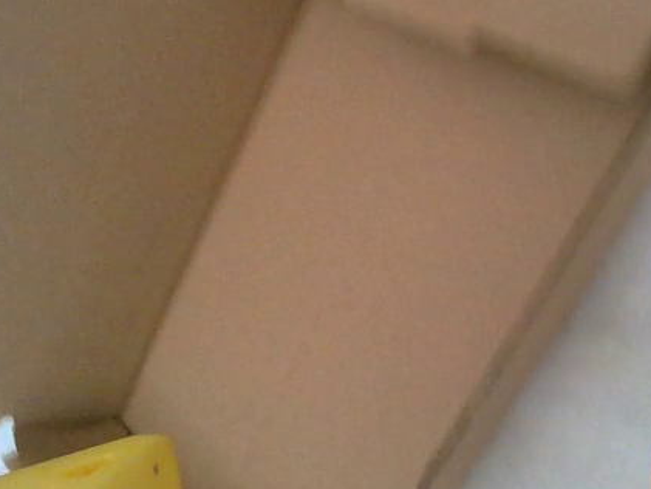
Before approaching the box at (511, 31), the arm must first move 1.0 in right and 2.0 in up.
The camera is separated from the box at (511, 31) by 6.2 in.
